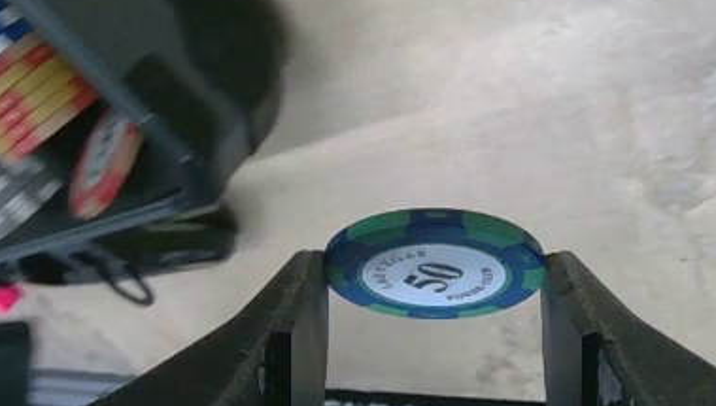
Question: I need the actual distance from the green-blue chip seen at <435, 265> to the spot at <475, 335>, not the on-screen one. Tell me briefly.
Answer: It comes to 17.1cm.

